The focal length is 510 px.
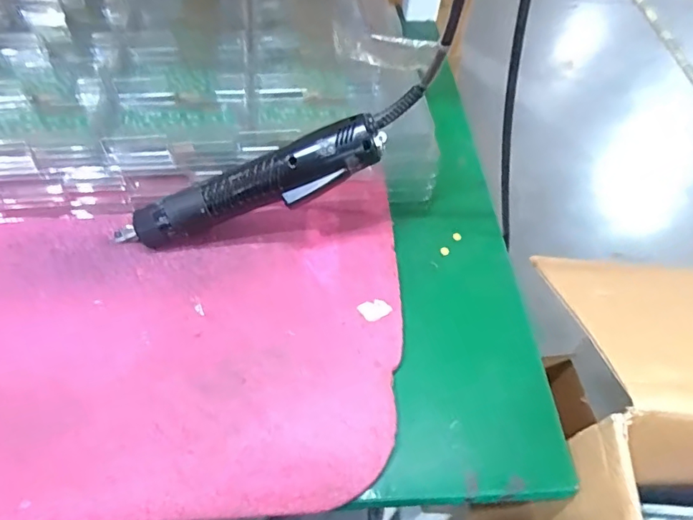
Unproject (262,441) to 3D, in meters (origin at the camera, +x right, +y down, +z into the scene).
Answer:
(-0.055, 0.118, 0.335)

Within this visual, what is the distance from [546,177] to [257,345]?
5.467 ft

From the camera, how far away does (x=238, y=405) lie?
1.143ft

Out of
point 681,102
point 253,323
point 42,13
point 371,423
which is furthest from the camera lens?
point 681,102

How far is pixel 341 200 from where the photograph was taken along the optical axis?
457 mm

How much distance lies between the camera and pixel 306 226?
1.443ft

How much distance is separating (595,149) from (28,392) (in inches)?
87.00

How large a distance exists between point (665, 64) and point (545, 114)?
477mm

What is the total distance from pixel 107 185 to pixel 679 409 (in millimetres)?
440

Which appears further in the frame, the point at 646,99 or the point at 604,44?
the point at 604,44

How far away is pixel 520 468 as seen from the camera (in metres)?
0.34

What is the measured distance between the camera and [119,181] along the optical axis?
1.353 feet

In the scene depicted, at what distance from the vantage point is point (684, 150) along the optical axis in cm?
185.4

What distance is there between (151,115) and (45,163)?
0.331 ft

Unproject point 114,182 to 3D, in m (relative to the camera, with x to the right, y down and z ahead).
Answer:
(-0.186, -0.062, 0.413)

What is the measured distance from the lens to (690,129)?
1.89 metres

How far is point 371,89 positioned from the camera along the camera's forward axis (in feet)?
1.55

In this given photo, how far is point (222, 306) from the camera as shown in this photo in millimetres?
386

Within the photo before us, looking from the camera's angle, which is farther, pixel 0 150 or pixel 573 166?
pixel 573 166

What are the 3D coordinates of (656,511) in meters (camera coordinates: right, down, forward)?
(0.255, 0.207, 0.423)

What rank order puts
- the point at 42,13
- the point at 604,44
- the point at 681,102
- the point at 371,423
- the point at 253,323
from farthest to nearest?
1. the point at 604,44
2. the point at 681,102
3. the point at 42,13
4. the point at 253,323
5. the point at 371,423

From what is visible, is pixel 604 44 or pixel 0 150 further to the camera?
pixel 604 44

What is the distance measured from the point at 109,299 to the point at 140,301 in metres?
0.02
